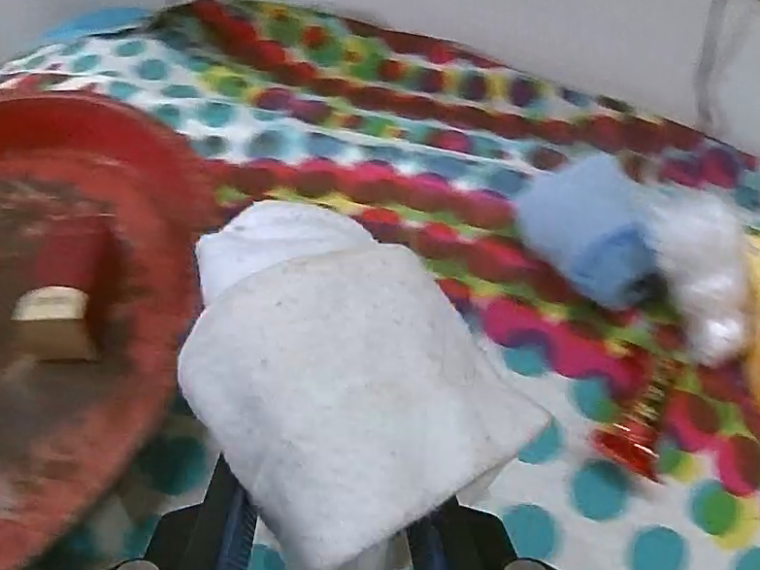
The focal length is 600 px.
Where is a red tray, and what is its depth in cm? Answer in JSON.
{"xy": [32, 441], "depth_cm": 21.4}
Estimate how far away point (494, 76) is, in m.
0.367
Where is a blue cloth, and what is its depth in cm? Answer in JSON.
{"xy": [577, 214], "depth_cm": 24.2}
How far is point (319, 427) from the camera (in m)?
0.089
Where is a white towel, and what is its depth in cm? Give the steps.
Position in the image: (340, 385)
Endpoints: (256, 272), (430, 511)
Apparent span = sqrt((430 - 256)**2 + (511 - 272)**2) = 296 px
Physical span ~ 4.9 cm
Depth = focal length * physical span / apparent span = 600 * 4.9 / 296 = 9.9 cm
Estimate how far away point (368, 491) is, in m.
0.085
